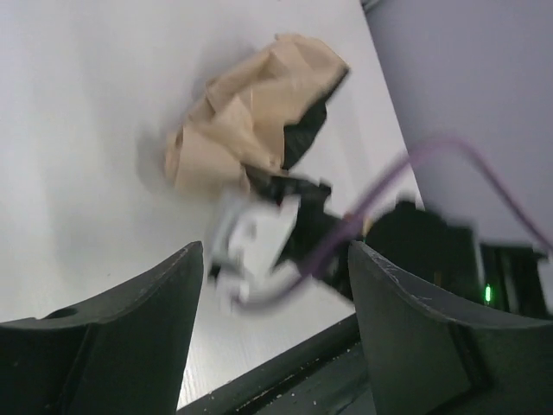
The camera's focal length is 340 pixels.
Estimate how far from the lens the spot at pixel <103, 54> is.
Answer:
About 32.8 centimetres
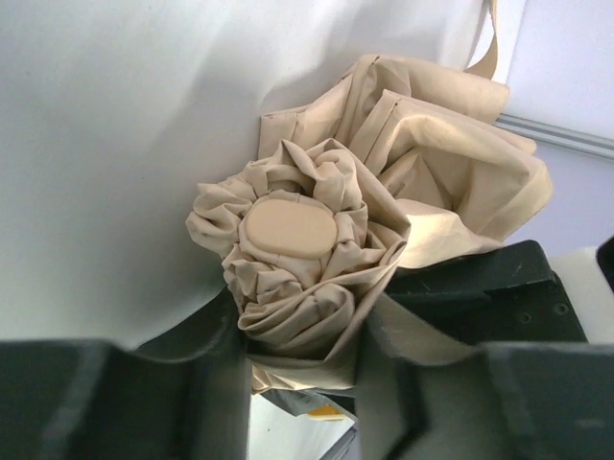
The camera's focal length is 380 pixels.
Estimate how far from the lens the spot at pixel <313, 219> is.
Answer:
About 10.0 centimetres
